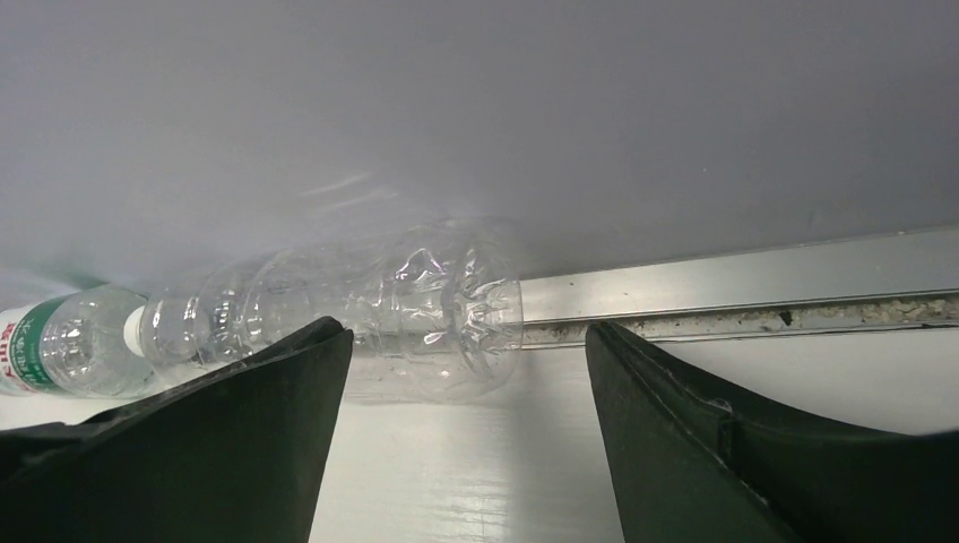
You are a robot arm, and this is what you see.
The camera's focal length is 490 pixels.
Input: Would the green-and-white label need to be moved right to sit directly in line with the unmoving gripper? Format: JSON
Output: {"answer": true}
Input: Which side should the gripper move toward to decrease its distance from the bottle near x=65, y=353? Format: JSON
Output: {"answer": "left"}
